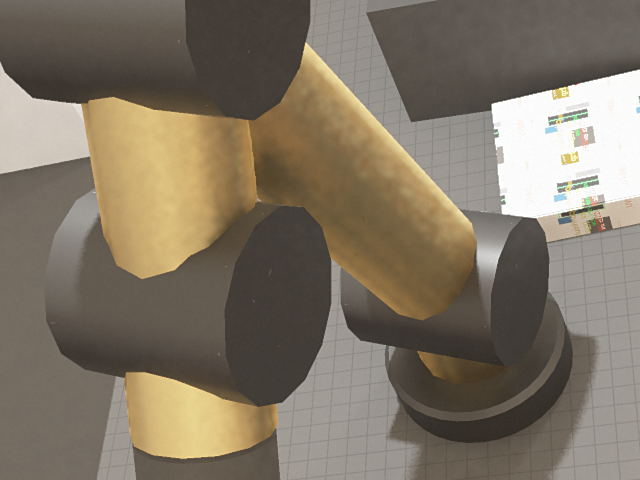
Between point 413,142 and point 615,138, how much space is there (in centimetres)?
17.4

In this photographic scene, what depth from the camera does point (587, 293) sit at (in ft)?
3.16

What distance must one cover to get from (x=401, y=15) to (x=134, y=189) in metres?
0.48

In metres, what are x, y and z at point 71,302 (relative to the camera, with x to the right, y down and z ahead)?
(-0.114, 0.029, 0.644)

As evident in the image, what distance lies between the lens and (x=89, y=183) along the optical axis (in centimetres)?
229.0

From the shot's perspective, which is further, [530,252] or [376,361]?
[376,361]

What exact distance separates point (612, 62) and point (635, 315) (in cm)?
21.3

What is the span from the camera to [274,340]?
63.9 cm

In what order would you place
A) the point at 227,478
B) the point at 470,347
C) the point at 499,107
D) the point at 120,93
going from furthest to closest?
the point at 499,107 > the point at 470,347 > the point at 227,478 > the point at 120,93

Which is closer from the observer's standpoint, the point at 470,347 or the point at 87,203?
the point at 87,203

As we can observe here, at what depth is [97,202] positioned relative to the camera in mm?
658

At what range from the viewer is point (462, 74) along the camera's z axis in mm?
1077

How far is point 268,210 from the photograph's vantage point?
2.054 feet

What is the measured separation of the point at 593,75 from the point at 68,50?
58.7cm

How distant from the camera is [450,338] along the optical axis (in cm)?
84.5

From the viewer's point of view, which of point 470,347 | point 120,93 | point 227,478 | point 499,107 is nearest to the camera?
point 120,93

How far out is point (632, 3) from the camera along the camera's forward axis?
100.2cm

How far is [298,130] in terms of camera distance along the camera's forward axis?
0.64m

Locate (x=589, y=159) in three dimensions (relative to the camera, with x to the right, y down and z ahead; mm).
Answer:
(191, -57, 1000)

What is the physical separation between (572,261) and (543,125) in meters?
0.11

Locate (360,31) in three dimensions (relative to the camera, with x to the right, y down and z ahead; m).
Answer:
(0.035, -0.180, 1.217)

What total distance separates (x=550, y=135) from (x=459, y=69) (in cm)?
9.4

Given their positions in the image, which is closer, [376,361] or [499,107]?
[376,361]
